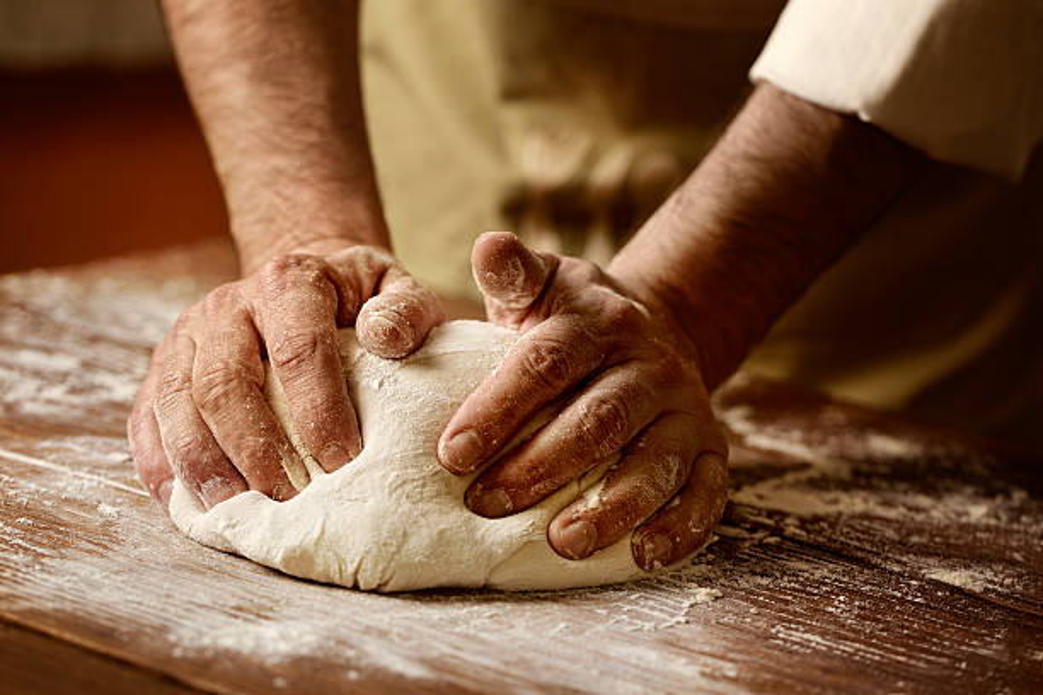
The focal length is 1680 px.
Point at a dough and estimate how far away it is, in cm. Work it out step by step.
Pixel: (403, 489)
Edges: (174, 486), (593, 496)
Apparent size = sqrt((593 - 174)^2 + (496 - 486)^2) = 419 px
Actual size: about 17.5 cm
Depth = focal length * actual size / apparent size = 1680 * 17.5 / 419 = 70.2 cm
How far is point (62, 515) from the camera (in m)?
0.730
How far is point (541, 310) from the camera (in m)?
0.756
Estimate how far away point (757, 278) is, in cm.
85.6
